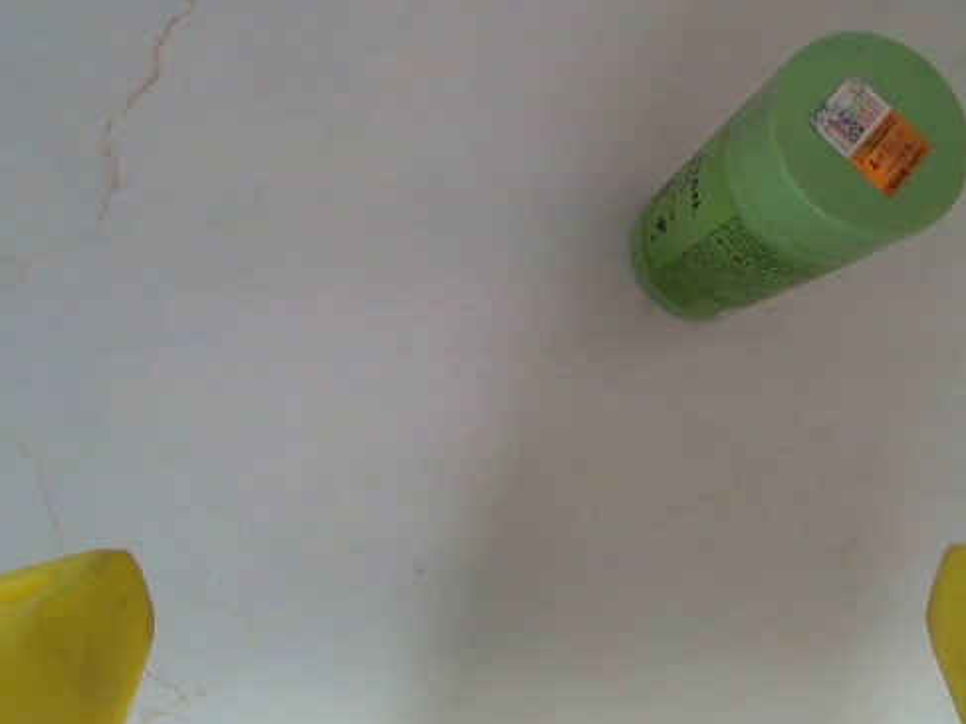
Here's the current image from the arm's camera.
Prompt: What's the fingertip-to-target distance if the target is the green cylindrical bottle?
Response: approximately 120 mm

